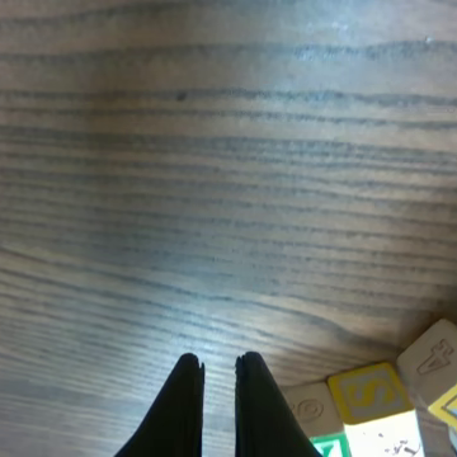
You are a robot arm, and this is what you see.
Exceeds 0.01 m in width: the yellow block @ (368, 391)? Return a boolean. True
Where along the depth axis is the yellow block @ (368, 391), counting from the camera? Somewhere near 18.0 cm.
